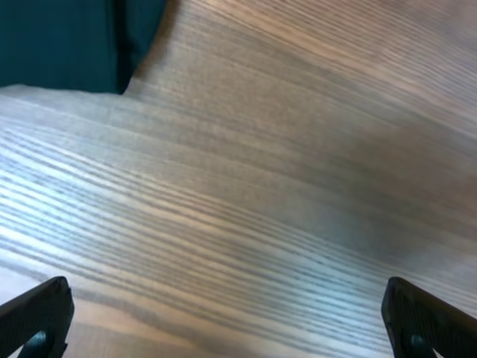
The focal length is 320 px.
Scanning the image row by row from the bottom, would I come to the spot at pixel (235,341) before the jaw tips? Yes
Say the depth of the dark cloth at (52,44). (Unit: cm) 17.7 cm
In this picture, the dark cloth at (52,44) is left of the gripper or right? Left
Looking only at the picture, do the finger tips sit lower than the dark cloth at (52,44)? Yes
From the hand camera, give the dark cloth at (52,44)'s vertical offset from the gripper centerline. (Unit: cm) Up by 6.2 cm
